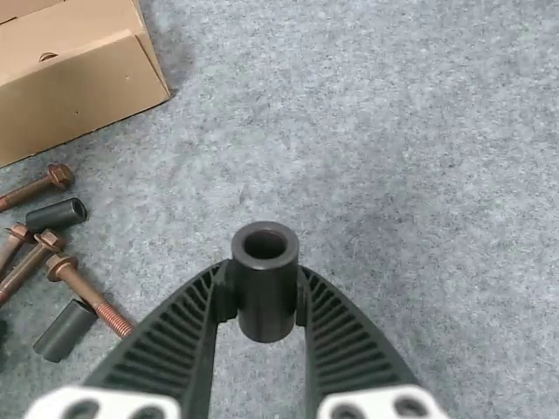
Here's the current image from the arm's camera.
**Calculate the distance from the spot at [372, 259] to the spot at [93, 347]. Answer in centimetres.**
About 18.3 cm.

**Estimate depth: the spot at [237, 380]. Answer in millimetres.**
About 229 mm.

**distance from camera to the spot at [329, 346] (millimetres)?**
About 93 mm.

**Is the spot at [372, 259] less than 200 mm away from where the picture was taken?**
No.

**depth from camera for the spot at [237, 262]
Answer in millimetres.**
About 112 mm.

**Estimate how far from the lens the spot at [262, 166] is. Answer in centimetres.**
About 29.1 cm.

